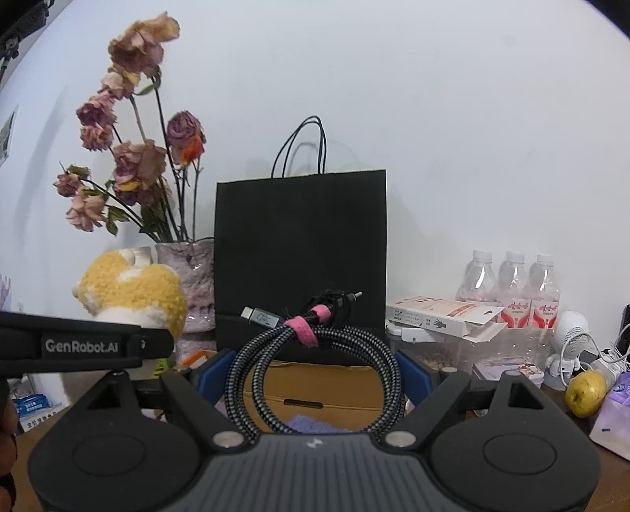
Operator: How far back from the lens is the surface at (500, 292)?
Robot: 0.409 metres.
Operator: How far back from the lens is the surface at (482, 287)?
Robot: 0.409 metres.
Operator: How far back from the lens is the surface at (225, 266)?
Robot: 0.418 metres.
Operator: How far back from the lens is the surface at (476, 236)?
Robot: 0.429 metres.
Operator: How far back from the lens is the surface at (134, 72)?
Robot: 0.228 metres.
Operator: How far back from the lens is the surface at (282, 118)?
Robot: 0.467 metres.
